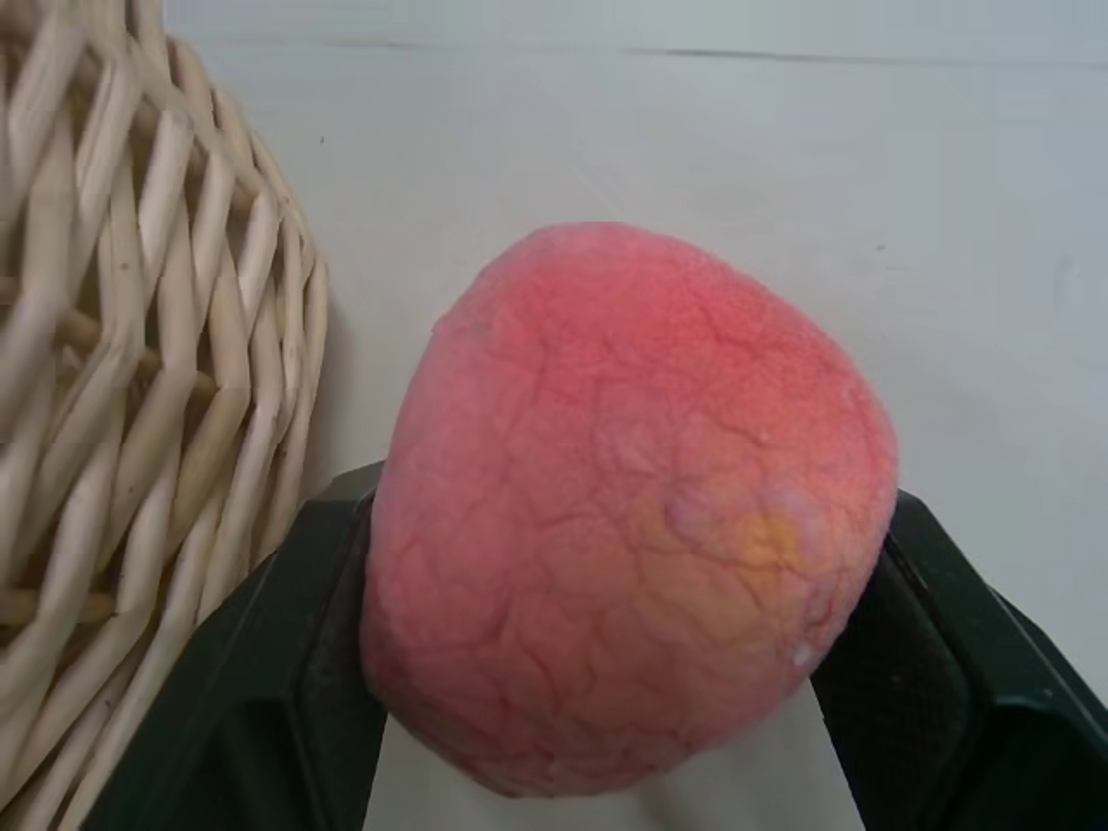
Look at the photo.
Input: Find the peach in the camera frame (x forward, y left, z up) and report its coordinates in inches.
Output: (2.3, -0.3, -0.3)
